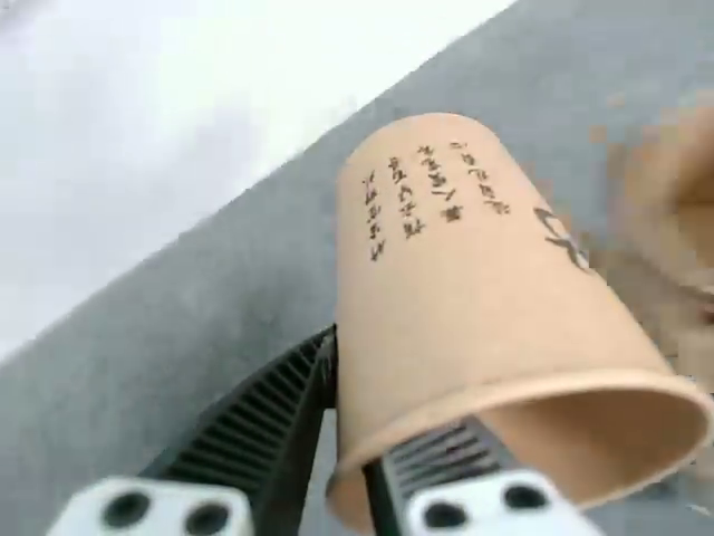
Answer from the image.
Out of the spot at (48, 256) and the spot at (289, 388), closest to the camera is the spot at (289, 388).
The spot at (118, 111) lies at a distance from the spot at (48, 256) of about 14.7 cm.
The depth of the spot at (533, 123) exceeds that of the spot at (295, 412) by 24.4 cm.
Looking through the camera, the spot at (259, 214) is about 41.6 cm away.
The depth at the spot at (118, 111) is 32.8 cm.
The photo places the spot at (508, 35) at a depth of 37.3 cm.
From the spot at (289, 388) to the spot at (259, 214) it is 32.2 cm.
